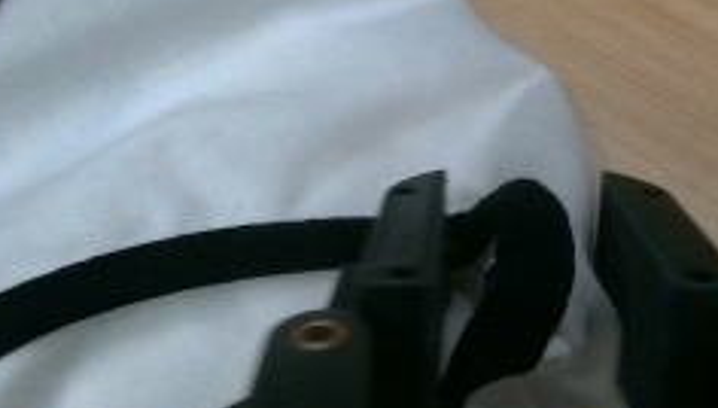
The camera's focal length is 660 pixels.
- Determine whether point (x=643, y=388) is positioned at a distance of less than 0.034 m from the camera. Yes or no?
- No
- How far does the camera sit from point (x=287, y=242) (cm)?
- 9.7 cm.
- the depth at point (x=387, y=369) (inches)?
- That's 2.8 in.
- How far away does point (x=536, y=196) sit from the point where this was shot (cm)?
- It's 8.6 cm away.
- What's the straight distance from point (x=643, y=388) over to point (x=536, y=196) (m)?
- It comes to 0.027 m.
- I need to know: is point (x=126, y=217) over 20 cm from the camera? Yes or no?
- No
